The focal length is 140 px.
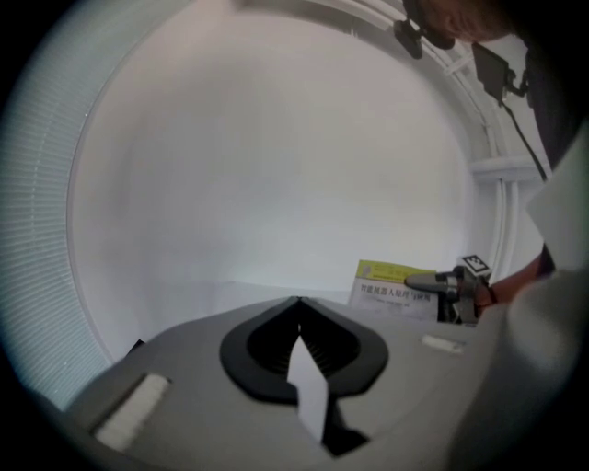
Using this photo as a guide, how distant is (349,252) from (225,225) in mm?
521

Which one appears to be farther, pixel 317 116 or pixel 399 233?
pixel 399 233

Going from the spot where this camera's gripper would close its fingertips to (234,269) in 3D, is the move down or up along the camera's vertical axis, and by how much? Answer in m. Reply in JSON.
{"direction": "down", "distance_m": 0.089}

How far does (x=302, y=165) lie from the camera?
0.501 m

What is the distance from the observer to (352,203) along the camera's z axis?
55.6 cm

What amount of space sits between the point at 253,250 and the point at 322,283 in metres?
0.331

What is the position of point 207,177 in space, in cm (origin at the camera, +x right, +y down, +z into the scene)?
(-32.7, -21.2, 45.0)

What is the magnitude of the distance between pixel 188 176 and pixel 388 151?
0.895 m

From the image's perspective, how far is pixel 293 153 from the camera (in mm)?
488

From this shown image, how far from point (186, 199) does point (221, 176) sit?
0.545 feet

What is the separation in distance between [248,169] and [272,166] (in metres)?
0.093

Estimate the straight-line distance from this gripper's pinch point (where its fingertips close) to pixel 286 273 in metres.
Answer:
0.464

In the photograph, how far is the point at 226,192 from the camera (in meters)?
0.472

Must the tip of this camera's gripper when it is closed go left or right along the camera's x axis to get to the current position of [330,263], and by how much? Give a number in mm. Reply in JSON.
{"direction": "right", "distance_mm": 147}

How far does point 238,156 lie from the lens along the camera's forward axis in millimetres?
458

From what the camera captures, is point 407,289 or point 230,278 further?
point 230,278

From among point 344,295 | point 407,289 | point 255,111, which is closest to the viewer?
point 407,289

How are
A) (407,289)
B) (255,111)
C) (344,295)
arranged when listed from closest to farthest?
1. (407,289)
2. (255,111)
3. (344,295)

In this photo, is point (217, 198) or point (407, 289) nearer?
point (407, 289)

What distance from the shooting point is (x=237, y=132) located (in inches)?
17.35

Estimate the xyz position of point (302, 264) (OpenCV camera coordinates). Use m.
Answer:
(0.031, 0.127, 0.563)

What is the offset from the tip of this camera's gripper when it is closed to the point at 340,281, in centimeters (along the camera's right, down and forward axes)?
(20.0, 16.6, 49.4)

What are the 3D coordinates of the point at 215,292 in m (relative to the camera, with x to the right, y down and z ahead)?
(-0.332, 0.246, 0.513)

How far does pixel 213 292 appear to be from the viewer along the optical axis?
0.511 meters

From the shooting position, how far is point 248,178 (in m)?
0.477

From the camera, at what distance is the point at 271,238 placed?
0.526 m

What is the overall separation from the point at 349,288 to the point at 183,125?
1.037 m
